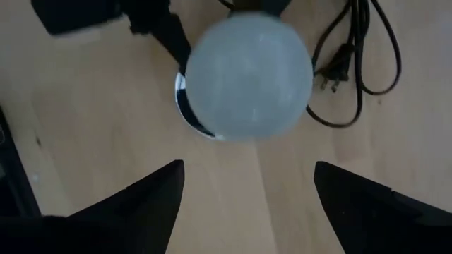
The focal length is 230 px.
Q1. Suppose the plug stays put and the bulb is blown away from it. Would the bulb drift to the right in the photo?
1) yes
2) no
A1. 2

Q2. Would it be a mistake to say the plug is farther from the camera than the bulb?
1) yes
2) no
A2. 2

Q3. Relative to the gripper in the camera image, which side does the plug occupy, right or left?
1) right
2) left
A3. 1

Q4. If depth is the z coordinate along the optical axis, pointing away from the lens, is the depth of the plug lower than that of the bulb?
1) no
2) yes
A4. 1

